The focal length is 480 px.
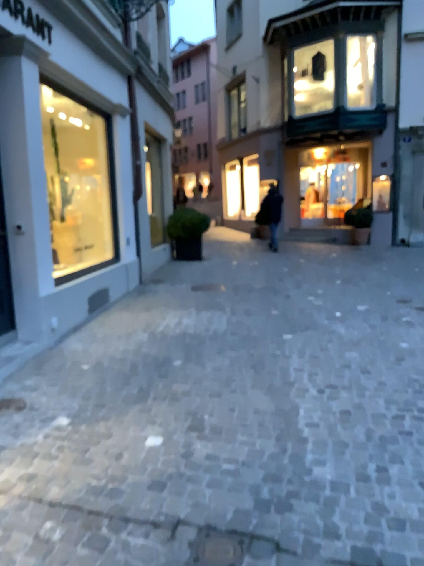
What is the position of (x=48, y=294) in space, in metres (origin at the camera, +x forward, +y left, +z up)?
(4.38, 1.49, -0.16)

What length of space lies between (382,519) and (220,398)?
136 centimetres

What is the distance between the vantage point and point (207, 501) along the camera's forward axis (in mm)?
2086

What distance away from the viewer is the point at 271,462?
2.39 m

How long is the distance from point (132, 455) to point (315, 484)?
3.03ft

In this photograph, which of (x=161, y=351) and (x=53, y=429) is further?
(x=161, y=351)

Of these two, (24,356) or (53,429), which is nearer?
(53,429)

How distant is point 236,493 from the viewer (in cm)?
214

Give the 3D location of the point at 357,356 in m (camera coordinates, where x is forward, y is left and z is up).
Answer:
(3.94, -1.21, -0.65)

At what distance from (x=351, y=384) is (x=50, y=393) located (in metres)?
2.07

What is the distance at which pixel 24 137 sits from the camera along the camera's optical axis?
4129 mm

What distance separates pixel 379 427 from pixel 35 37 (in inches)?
159

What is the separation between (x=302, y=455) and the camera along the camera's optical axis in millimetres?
2451

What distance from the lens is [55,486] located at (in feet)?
7.22

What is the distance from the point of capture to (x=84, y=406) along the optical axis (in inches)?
119

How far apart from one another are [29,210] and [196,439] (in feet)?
8.75

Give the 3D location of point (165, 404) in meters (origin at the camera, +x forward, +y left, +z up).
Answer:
(3.05, 0.29, -0.82)

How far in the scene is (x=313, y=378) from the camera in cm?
349

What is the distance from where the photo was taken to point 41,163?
431 centimetres

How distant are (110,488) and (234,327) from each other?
2.80 meters
